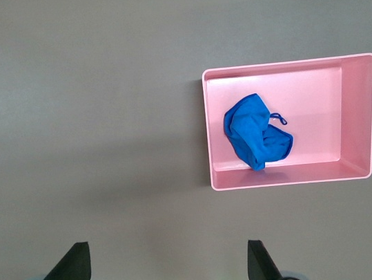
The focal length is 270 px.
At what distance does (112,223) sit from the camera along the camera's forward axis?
675mm

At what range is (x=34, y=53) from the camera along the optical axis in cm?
60.8

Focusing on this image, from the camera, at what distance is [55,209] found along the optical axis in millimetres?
674

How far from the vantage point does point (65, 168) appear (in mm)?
653

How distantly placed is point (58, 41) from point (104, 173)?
31.7 cm

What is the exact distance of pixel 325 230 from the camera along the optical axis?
0.655m

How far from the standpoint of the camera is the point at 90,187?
65.9 centimetres

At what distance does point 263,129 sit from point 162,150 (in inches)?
9.24

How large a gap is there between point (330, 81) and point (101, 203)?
609mm

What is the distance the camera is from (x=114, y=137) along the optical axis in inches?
24.99

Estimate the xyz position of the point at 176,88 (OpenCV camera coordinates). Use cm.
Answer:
(-2.2, -11.5, 60.9)

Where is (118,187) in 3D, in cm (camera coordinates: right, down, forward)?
(-16.7, 11.6, 65.7)

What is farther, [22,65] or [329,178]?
[22,65]

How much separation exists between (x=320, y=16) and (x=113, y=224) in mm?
679

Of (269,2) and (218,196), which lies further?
(218,196)

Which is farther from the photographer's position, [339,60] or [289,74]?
[289,74]

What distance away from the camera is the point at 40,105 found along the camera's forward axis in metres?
0.629

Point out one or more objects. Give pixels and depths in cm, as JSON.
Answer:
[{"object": "pink bin", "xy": [358, 113], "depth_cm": 54.7}]
